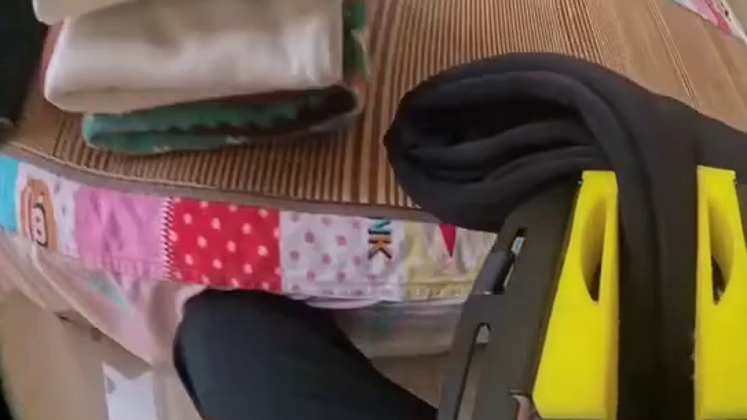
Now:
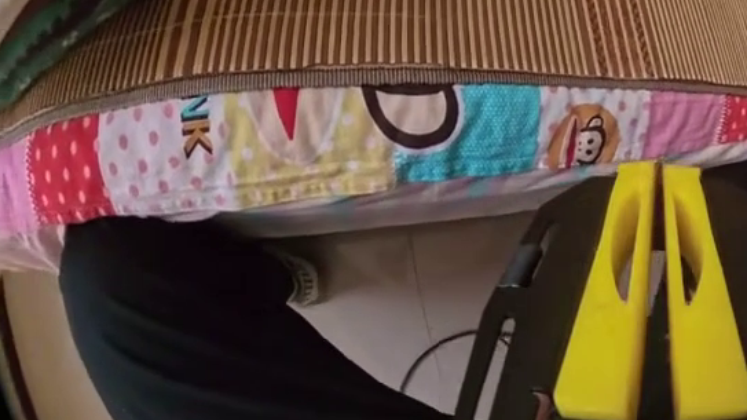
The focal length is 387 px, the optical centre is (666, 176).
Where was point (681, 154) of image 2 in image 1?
hidden
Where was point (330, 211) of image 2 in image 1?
[452, 305]
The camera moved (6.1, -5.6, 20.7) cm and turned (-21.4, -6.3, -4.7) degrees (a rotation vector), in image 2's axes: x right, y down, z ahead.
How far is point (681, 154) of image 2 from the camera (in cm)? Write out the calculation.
In image 1: hidden, so can't triangulate
Depth by eye ~ 45.4 cm
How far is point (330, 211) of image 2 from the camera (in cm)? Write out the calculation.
In image 1: (452, 305)
Lens distortion: too large to triangulate
Depth by eye ~ 24.1 cm
